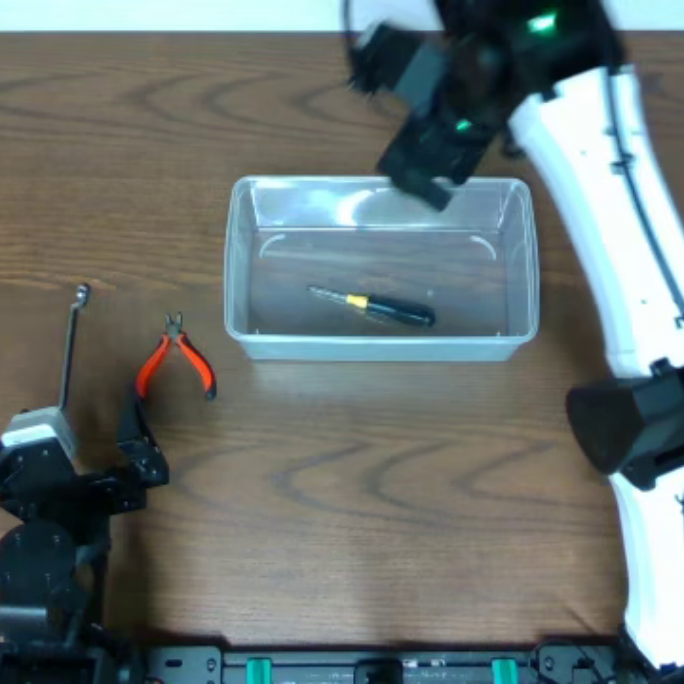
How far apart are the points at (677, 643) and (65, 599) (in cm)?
45.1
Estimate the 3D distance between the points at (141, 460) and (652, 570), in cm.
40.1
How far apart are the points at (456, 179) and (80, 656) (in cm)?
45.9
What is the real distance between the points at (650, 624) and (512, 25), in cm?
45.0
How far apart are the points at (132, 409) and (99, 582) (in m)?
0.143
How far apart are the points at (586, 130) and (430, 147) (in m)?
0.192
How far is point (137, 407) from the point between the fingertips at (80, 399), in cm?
5.5
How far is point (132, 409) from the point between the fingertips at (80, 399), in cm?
6.7
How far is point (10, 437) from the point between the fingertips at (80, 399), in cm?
6.7
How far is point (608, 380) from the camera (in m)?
0.578
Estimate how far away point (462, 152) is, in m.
0.688
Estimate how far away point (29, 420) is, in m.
0.766
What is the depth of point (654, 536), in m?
0.603
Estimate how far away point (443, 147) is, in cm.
68.5
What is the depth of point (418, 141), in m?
0.681
